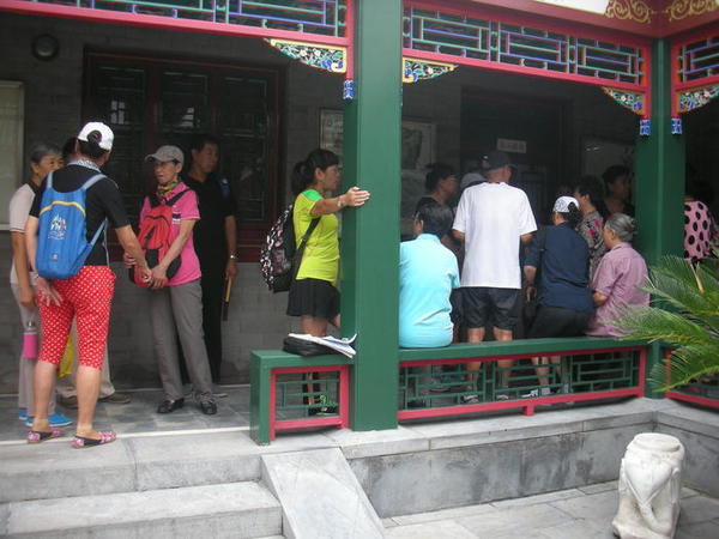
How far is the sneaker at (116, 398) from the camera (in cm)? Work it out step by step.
Edges: (99, 398), (130, 400)
Real size across the line of sight ≈ 20.1 cm
Size in pixels = √((130 - 99)² + (400 - 398)²) = 31 px
Focal length ≈ 730 px
Distance from the camera = focal length · real size / size in pixels = 730 · 20.1 / 31 = 473.3 cm
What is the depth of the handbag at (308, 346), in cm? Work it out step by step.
Edges: (282, 341), (333, 354)
Real size across the line of sight ≈ 28.4 cm
Size in pixels = √((333 - 282)² + (354 - 341)²) = 53 px
Distance from the camera = focal length · real size / size in pixels = 730 · 28.4 / 53 = 391.2 cm
